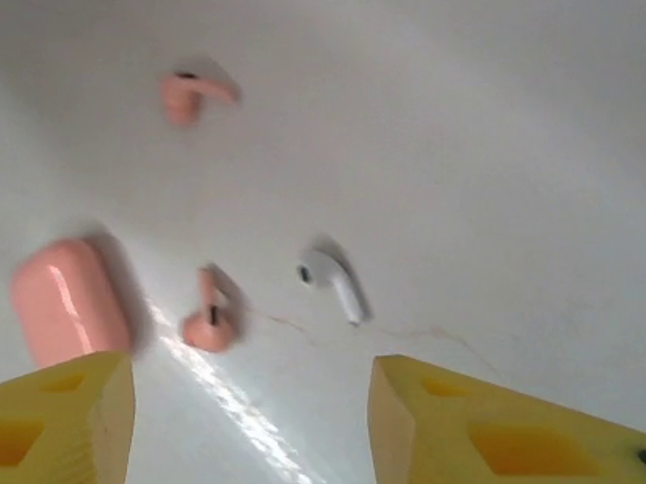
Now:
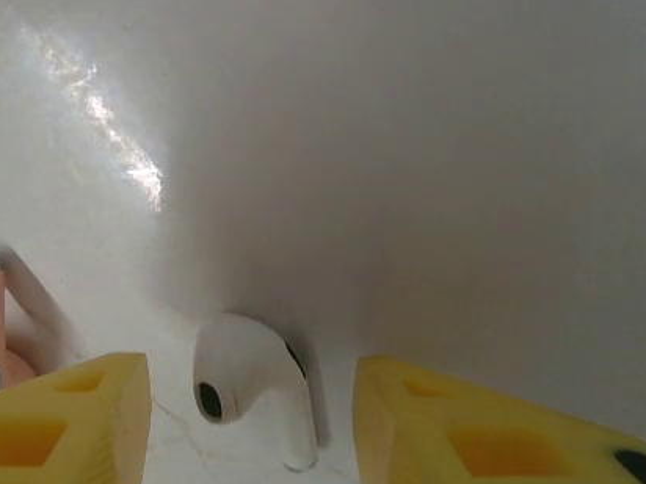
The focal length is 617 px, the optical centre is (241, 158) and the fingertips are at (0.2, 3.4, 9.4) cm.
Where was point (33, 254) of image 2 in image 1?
[227, 265]
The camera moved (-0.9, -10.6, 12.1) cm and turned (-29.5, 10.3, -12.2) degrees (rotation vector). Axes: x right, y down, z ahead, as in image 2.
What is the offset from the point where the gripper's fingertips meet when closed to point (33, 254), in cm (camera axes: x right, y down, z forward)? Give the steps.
Match in image 1: (227, 265)
Lens distortion: small
Without the rotation = (227, 265) rotated by (29.5, -10.3, 12.2) degrees = (121, -81)
Shift in y = -81 - 254 = -335 px
Pixels from centre = -81 - 158 = -239 px
Depth = (focal length * move down - pixels from centre * move ahead) / shift = (617 * (-10.6) - (-239) * 12.1) / (-335) = (-6540.2 - (-2891.9)) / (-335) = -3648.3 / (-335) = 10.9 cm
Right of the camera = (x - centre x) * depth / focal length = (33 - 241) * 10.9 / 617 = -3.7 cm
Down from the camera = (y - centre y) * depth / focal length = (254 - 158) * 10.9 / 617 = 1.7 cm
From the fingertips = (right, down, depth) - fingertips = (-3.7, 1.7, 10.9) - (0.2, 3.4, 9.4) = (-3.9, -1.7, 1.5) cm
Between the fingers? no
